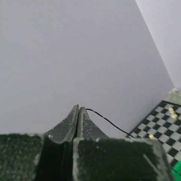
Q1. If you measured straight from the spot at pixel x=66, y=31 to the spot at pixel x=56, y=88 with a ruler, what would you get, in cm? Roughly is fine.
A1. Around 24 cm.

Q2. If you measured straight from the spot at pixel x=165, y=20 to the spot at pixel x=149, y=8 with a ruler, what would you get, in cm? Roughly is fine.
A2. Around 9 cm.

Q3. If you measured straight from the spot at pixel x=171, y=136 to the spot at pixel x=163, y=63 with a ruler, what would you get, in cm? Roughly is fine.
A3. Around 43 cm.

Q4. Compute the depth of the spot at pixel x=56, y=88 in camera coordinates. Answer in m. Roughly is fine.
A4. Around 0.63 m.

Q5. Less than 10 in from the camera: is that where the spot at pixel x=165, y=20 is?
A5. No.

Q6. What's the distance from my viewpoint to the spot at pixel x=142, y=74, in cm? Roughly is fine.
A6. Around 82 cm.

